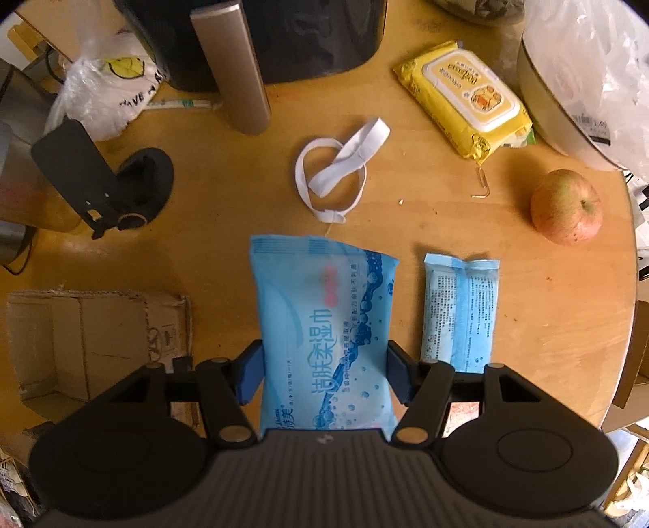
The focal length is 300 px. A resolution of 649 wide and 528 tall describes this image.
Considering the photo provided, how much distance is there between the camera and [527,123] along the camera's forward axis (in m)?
0.208

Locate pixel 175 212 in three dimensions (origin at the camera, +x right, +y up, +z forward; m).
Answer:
(-0.144, 0.060, 0.264)

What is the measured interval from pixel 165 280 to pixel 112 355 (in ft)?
0.350

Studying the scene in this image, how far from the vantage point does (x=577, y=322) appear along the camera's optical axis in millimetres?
244

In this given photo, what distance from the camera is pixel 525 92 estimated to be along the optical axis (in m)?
0.219

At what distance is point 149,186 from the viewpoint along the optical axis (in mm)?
261

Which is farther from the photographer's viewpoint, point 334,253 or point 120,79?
point 120,79

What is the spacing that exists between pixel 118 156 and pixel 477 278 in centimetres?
39.8

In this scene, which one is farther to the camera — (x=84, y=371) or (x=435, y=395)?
(x=84, y=371)

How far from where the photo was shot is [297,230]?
0.259 m

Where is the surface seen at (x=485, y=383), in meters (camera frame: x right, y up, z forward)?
(0.046, -0.031, 0.073)

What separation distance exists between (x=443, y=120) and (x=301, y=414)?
0.881 ft

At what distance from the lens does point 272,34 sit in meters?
0.190

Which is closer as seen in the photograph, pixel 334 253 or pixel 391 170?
pixel 334 253

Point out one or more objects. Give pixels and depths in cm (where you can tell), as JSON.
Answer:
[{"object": "plastic bag", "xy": [568, 89]}, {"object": "small blue sachet", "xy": [460, 308], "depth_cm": 22.8}, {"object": "plump blue wet-wipe pack", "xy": [324, 325], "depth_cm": 13.0}, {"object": "cardboard box", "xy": [97, 337], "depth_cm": 25.3}]

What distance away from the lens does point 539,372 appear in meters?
0.242

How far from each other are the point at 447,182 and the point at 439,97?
0.276 ft

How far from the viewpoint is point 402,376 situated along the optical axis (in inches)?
3.99
